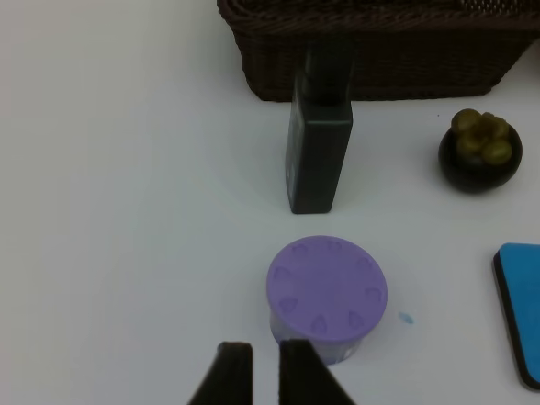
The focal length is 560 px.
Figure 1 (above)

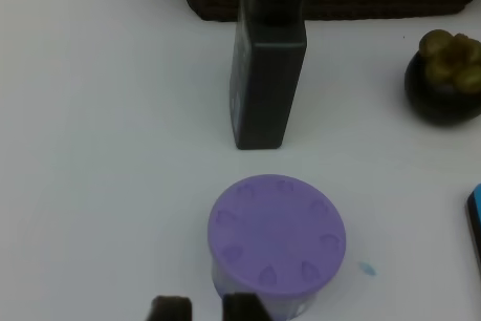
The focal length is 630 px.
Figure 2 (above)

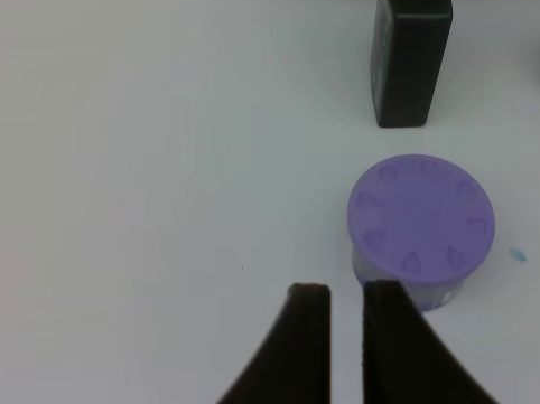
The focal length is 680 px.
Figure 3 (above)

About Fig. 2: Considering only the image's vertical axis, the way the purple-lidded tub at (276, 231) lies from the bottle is down.
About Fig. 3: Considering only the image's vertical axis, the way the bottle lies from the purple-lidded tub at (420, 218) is up.
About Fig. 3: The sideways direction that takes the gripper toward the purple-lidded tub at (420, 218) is right.
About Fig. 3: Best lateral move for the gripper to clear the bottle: left.
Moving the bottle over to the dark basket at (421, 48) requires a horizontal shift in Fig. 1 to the right.
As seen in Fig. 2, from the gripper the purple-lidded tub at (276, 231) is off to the right.
